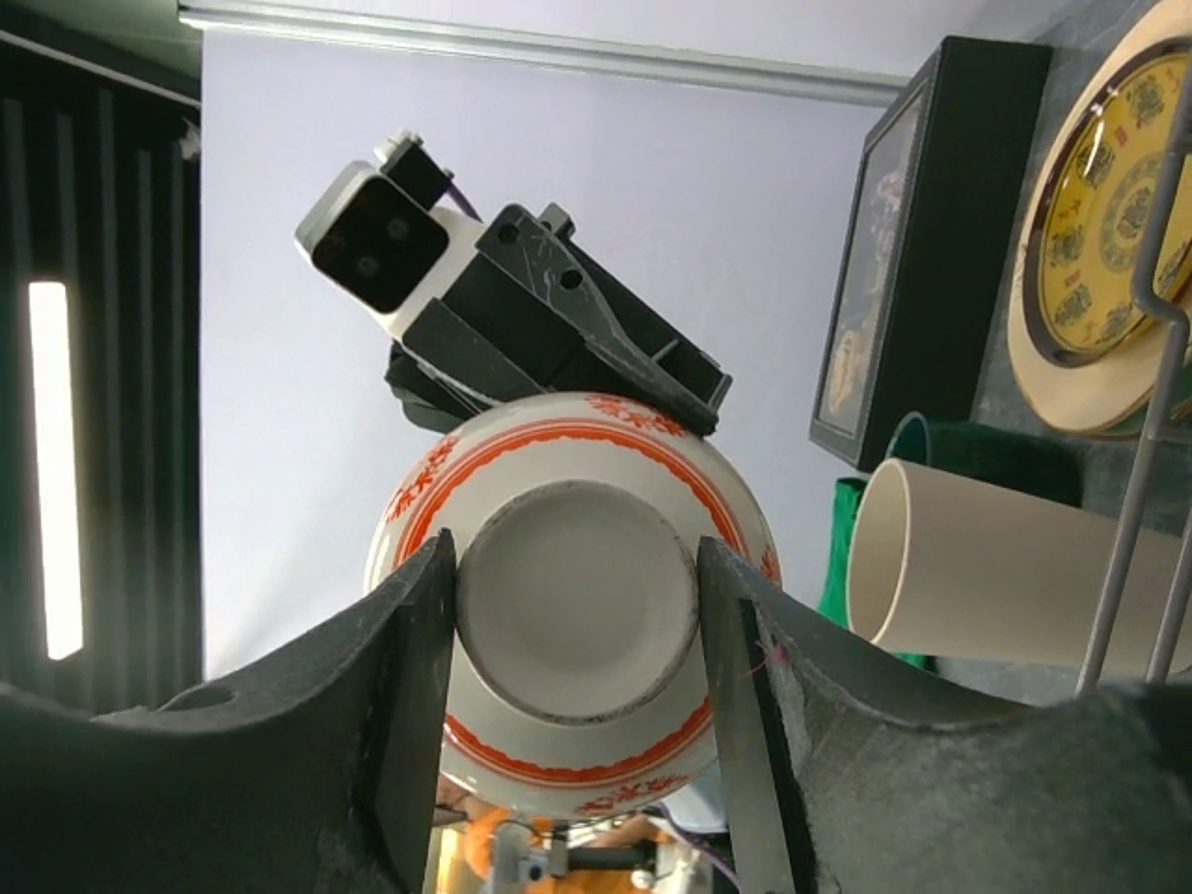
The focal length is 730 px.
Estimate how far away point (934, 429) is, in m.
0.41
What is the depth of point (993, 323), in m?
0.56
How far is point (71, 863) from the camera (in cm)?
3.9
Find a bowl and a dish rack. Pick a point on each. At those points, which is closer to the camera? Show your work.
Bowl: at (578, 501), depth ≈ 14.1 cm
Dish rack: at (1161, 429), depth ≈ 22.1 cm
Compare the depths: 14.1 < 22.1
Answer: bowl
